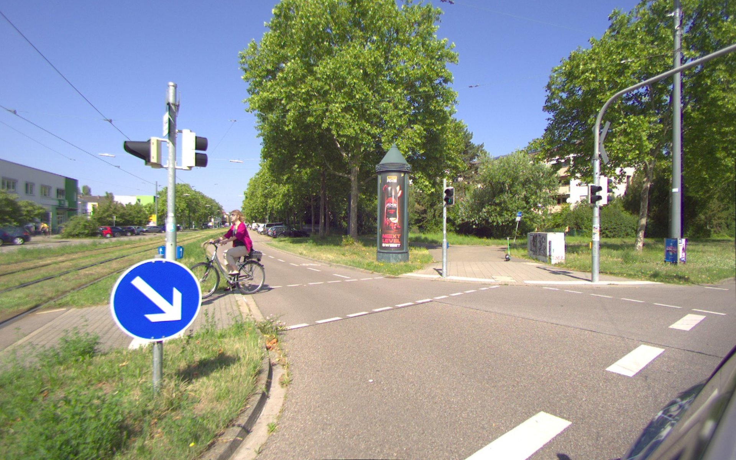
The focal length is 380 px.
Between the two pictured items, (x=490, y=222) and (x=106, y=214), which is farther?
(x=106, y=214)

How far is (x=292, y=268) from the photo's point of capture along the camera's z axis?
46.3 feet

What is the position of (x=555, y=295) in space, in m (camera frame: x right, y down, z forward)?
(4.46, 1.57, 8.82)

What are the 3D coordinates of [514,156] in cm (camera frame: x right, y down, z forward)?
(1461, -636, 3673)

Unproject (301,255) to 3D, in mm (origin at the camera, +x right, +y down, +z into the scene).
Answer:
(-3204, 1506, 19833)

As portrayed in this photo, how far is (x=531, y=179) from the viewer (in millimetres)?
37635

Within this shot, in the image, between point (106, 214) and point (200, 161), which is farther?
point (106, 214)

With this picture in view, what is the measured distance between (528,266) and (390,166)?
716cm

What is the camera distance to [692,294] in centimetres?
904

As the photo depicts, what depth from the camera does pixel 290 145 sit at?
89.6 feet

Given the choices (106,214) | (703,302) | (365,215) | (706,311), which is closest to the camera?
(706,311)

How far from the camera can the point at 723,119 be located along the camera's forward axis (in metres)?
20.7

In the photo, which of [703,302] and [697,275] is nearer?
[703,302]

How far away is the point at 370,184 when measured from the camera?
30.1 metres

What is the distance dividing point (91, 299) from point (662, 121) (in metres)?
29.3

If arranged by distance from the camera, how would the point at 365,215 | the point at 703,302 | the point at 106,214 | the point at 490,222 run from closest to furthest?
the point at 703,302 < the point at 490,222 < the point at 365,215 < the point at 106,214

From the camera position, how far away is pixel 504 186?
124ft

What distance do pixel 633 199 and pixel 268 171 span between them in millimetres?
47644

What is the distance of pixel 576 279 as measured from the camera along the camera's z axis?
11860 mm

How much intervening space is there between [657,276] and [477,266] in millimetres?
6048

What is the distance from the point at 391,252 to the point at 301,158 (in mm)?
11535

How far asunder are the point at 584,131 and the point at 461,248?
1080 cm

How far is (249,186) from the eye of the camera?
221ft
